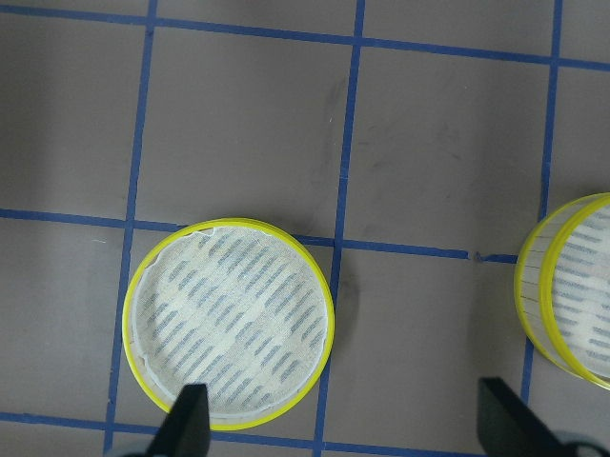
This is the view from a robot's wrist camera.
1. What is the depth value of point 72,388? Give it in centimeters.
Around 51.2 centimeters.
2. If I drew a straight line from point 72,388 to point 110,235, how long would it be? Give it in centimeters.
I get 18.4 centimeters.
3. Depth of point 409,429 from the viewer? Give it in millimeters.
Approximately 518 millimeters.
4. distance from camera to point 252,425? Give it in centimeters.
Point 252,425 sits about 45.1 centimeters away.
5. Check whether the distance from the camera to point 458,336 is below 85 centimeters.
yep
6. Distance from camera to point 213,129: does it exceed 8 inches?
yep
